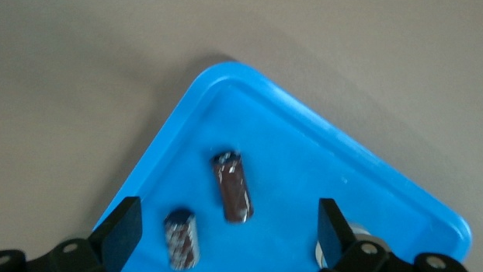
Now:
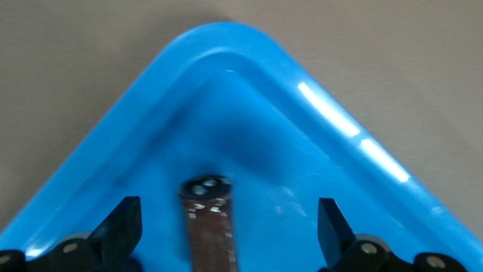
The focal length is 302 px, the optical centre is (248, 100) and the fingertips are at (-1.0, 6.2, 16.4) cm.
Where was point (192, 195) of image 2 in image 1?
[218, 163]
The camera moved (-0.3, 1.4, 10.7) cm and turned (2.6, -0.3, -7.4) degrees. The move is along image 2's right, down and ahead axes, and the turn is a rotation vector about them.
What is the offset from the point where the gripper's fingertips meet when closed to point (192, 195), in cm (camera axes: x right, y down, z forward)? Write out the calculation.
In image 1: (218, 163)
Lens distortion: small
Corrected for the turn = (218, 163) rotated by (-2.6, 0.3, 7.4) degrees = (210, 173)
Shift in y = 173 - 195 = -22 px
Pixels from centre = 173 - 100 = 73 px
Depth = (focal length · move down - pixels from centre · move ahead) / shift = (302 · 1.4 - 73 · 10.7) / (-22) = (422.8 - 781.1) / (-22) = -358.3 / (-22) = 16.3 cm
Right of the camera = (x - centre x) · depth / focal length = (192 - 248) · 16.3 / 302 = -3.0 cm
Down from the camera = (y - centre y) · depth / focal length = (195 - 100) · 16.3 / 302 = 5.1 cm
Offset = (right, down, depth) - fingertips = (-3.0, 5.1, 16.3) - (-1.0, 6.2, 16.4) = (-2.0, -1.1, -0.1) cm
Would the fingertips close on that exact spot? maybe
